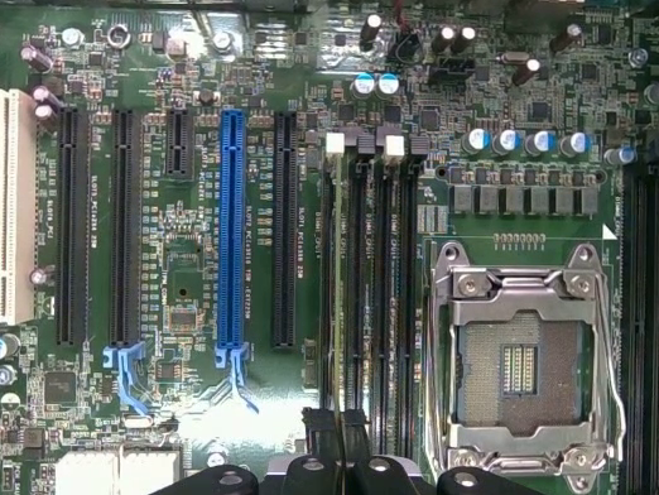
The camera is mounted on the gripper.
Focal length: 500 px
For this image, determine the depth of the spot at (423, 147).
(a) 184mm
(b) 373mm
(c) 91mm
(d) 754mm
a
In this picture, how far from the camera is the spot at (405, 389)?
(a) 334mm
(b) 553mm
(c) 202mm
c
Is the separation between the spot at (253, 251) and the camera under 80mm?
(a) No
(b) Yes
a
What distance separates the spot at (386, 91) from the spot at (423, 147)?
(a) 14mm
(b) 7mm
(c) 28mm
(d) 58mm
c
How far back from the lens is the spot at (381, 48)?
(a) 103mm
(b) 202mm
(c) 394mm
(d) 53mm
b
